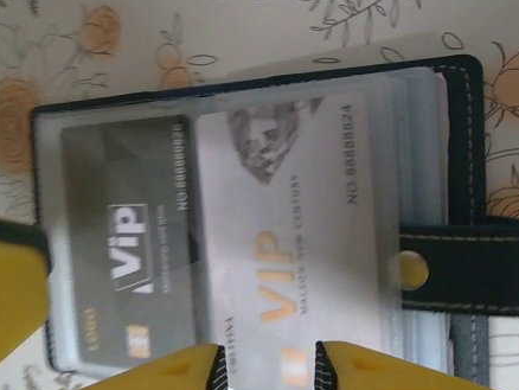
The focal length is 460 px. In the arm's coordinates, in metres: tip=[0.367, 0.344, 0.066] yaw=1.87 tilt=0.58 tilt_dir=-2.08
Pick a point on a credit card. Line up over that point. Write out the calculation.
Credit card: at (126, 168)
Spot straight below the gripper: (327, 311)
Error right in the picture ~ -0.069 m
Error up in the picture ~ 0.041 m
Picture right, in the arm's axes = (cos(yaw), sin(yaw)) = (cos(1.87), sin(1.87)) = (-0.295, 0.956)
Picture up, in the arm's axes = (-sin(yaw), cos(yaw)) = (-0.956, -0.295)
Move = error right * picture right + error up * picture up = -0.069 * (-0.295, 0.956) + 0.041 * (-0.956, -0.295) = (-0.019, -0.078) m
Target = tip + move = (0.367, 0.344) + (-0.019, -0.078) = (0.348, 0.266) m
Length of the move = sqrt((-0.019)**2 + (-0.078)**2) = 0.080 m
Lined up to begin with (within 0.02 m)? 0.080 >= 0.02, so no
